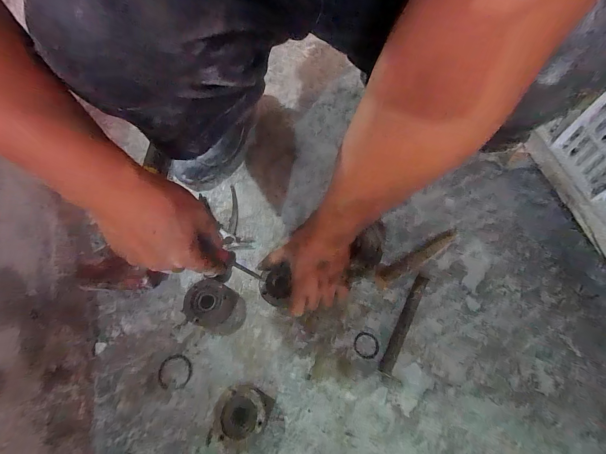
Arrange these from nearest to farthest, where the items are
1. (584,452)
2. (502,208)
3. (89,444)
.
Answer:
(584,452), (89,444), (502,208)

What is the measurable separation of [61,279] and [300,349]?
0.382 metres

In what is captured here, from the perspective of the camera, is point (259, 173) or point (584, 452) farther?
point (259, 173)

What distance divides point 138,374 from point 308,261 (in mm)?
293

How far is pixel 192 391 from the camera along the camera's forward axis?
1.254 ft

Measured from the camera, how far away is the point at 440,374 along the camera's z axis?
1.237ft

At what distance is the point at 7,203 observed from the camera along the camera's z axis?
406 millimetres

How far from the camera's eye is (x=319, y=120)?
1.865 feet

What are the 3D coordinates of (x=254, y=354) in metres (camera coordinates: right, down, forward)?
(-0.071, 0.186, 0.403)

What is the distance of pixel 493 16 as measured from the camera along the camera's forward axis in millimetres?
134

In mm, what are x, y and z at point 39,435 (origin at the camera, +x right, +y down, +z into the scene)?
(-307, 243, 323)

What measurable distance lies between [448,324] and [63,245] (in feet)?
2.020

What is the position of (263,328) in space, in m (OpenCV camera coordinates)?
(-0.060, 0.153, 0.417)

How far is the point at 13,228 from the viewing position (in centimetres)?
40.2

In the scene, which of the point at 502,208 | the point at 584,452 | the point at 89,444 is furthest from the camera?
the point at 502,208

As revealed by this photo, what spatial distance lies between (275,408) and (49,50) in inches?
16.75

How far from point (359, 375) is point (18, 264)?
503 mm

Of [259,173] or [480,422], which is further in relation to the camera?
[259,173]

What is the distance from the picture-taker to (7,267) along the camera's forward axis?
37.5 cm

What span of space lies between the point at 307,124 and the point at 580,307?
1.735 feet

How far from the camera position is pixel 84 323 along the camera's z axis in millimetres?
415

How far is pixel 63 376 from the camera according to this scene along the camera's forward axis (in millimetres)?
365
